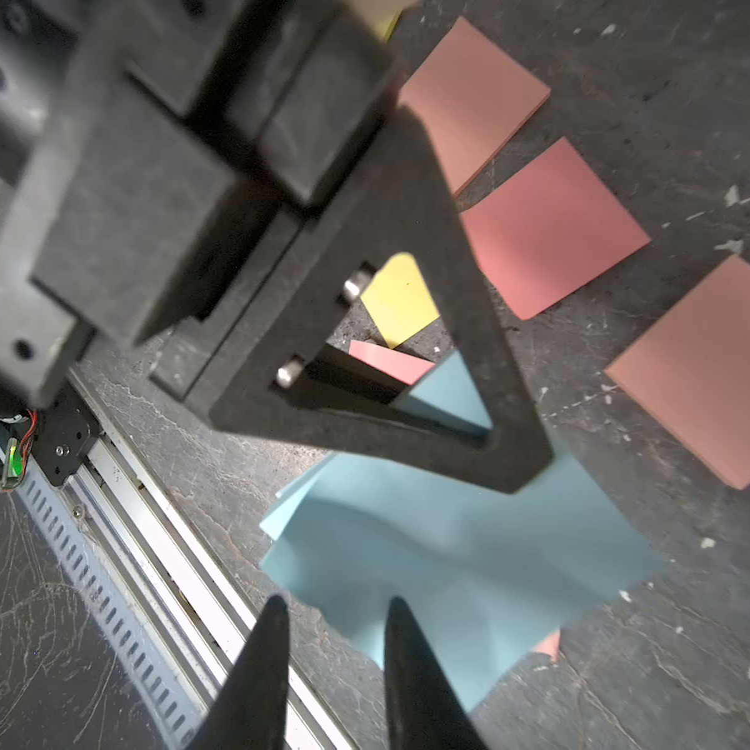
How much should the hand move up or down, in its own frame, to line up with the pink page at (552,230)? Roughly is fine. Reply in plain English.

In the gripper frame, the pink page at (552,230)'s up/down displacement from the approach line is 5 cm up.

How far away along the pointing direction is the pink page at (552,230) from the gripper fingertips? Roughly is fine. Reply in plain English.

The forward offset of the pink page at (552,230) from the gripper's fingertips along the gripper's pointing direction is 20 cm.

